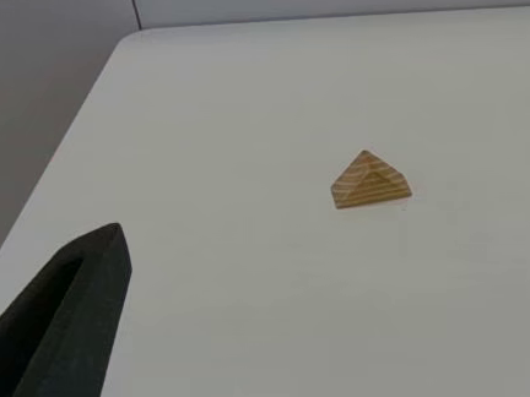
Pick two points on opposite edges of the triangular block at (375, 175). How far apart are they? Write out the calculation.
Real span: about 4.3 cm
Edge pixels: (332, 185), (399, 171)
Apparent span = sqrt((399 - 332)^2 + (185 - 171)^2) = 68 px
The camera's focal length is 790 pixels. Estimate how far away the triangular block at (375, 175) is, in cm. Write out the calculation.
Depth = focal length * real span / apparent span = 790 * 4.3 / 68 = 50.0 cm
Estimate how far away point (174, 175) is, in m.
0.531
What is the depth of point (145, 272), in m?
0.456
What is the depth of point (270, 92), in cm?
61.2
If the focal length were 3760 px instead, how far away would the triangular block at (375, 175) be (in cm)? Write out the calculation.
Depth = focal length * real span / apparent span = 3760 * 4.3 / 68 = 237.8 cm
